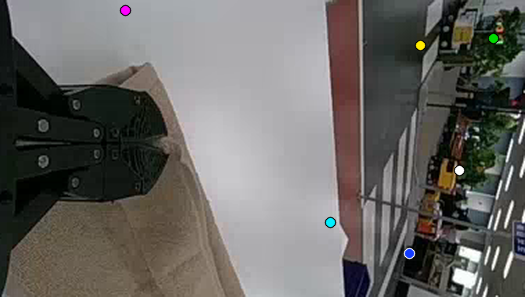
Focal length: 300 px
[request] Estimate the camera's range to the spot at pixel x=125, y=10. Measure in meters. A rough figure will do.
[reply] 0.3 meters.
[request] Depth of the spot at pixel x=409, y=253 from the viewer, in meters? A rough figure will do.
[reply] 8.2 meters.
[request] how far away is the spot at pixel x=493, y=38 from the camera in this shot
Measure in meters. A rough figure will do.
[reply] 7.4 meters.
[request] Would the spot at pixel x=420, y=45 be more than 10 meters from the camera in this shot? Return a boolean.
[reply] False
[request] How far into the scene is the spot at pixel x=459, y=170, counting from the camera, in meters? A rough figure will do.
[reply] 9.3 meters.
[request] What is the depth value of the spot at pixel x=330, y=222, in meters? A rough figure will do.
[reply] 0.7 meters.
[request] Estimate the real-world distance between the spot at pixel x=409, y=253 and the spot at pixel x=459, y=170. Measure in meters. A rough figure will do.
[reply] 3.3 meters.
